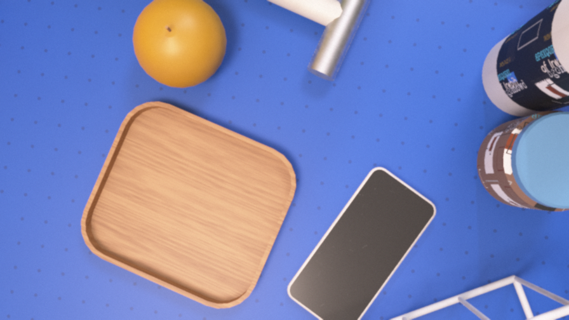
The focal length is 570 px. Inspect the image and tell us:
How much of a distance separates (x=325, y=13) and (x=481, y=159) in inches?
7.41

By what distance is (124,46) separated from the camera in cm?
53.7

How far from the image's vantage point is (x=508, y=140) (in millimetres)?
442

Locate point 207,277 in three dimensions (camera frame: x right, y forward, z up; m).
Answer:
(-0.070, 0.523, -0.108)

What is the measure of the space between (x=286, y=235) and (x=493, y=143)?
198 millimetres

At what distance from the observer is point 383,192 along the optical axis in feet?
1.68

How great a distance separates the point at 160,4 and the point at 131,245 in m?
0.22

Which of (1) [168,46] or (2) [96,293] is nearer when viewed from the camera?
(1) [168,46]

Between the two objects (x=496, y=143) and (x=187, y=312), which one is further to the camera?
(x=187, y=312)

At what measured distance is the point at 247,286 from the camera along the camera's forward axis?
20.52 inches

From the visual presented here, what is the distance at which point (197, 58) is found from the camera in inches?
18.48

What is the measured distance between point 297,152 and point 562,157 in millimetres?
221

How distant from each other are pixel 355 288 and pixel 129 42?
0.31 meters

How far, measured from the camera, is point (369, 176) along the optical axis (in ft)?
1.69

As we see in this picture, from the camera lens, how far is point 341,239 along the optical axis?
1.685 ft

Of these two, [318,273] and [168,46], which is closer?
[168,46]

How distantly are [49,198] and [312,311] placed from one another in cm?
26.7

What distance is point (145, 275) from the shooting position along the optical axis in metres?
0.51

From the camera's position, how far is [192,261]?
0.52 meters

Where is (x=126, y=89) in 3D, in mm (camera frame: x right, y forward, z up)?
(-149, 536, 67)

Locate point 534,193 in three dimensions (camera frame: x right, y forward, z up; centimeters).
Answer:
(18.5, 42.1, -2.5)
